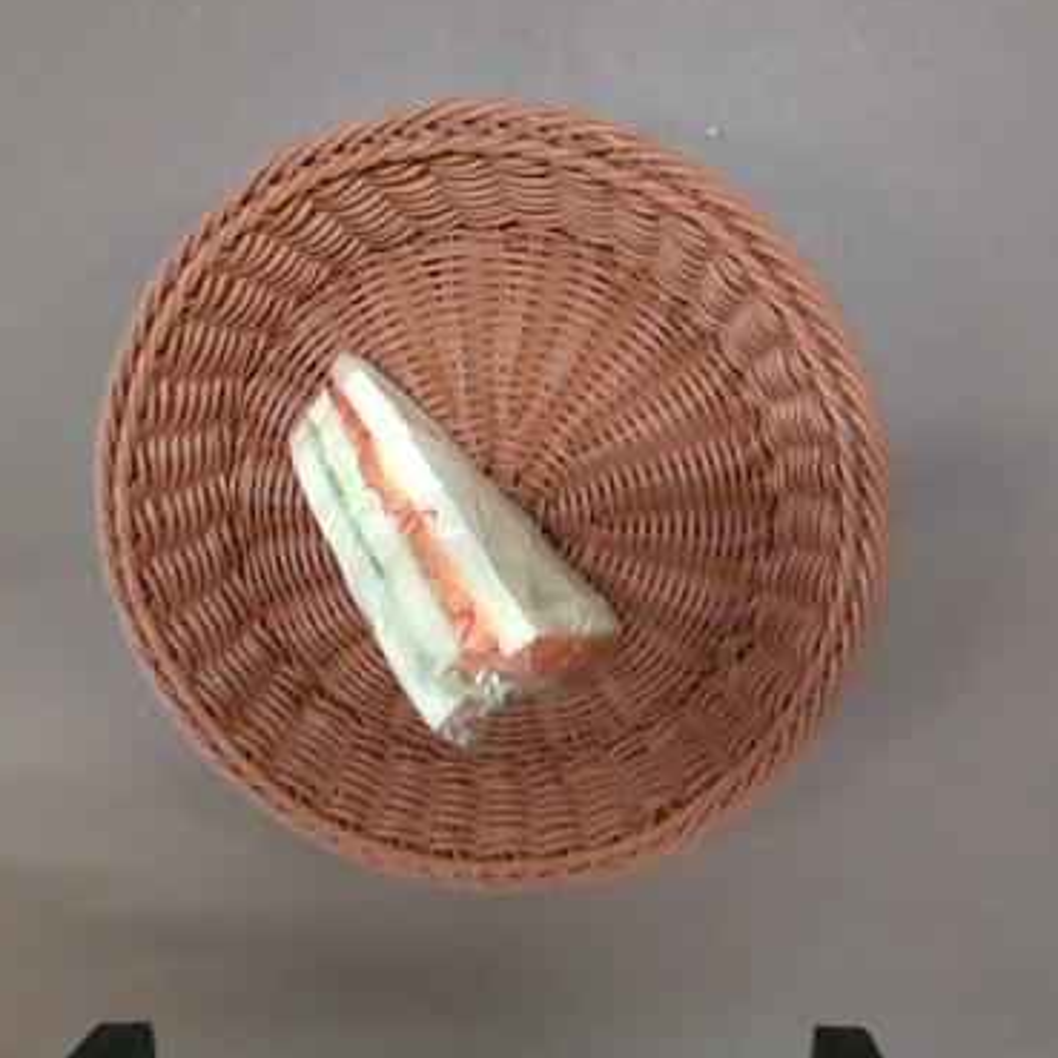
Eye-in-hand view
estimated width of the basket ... 11 inches
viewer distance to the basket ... 16 inches
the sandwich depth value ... 14 inches
